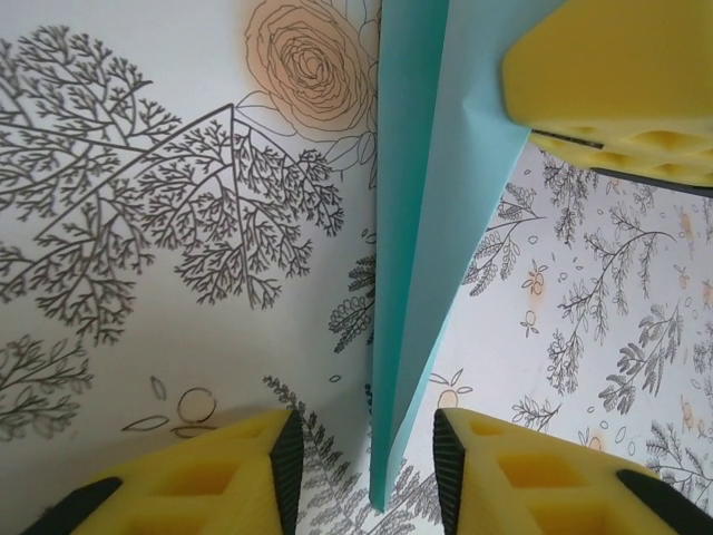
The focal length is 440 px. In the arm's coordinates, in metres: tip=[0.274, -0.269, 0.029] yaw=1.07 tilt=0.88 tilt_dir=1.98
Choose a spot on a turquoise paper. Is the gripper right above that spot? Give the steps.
Turquoise paper: pixel (451, 145)
Going straight down, the gripper lands at: (330, 419)
Error right in the picture ≈ 0.004 m
Error up in the picture ≈ 0.056 m
Picture right, in the arm's axes = (cos(yaw), sin(yaw)) = (cos(1.07), sin(1.07)) = (0.480, 0.877)
Picture up, in the arm's axes = (-sin(yaw), cos(yaw)) = (-0.877, 0.480)
Move = error right · picture right + error up · picture up = 0.004 · (0.480, 0.877) + 0.056 · (-0.877, 0.480) = (-0.047, 0.030) m
Target = tip + move = (0.274, -0.269) + (-0.047, 0.030) = (0.227, -0.239) m
Length of the move = √((-0.047)² + 0.030²) = 0.056 m
Lined up (within 0.02 m)? 0.056 ≥ 0.02, so no
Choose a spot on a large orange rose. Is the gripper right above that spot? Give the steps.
Large orange rose: pixel (308, 58)
Going straight down, the gripper lands at: (330, 419)
Error right in the picture ≈ -0.009 m
Error up in the picture ≈ 0.094 m
Picture right, in the arm's axes = (cos(yaw), sin(yaw)) = (cos(1.07), sin(1.07)) = (0.480, 0.877)
Picture up, in the arm's axes = (-sin(yaw), cos(yaw)) = (-0.877, 0.480)
Move = error right · picture right + error up · picture up = -0.009 · (0.480, 0.877) + 0.094 · (-0.877, 0.480) = (-0.087, 0.037) m
Target = tip + move = (0.274, -0.269) + (-0.087, 0.037) = (0.187, -0.232) m
Length of the move = √((-0.087)² + 0.037²) = 0.095 m
Lined up (within 0.02 m)? 0.095 ≥ 0.02, so no
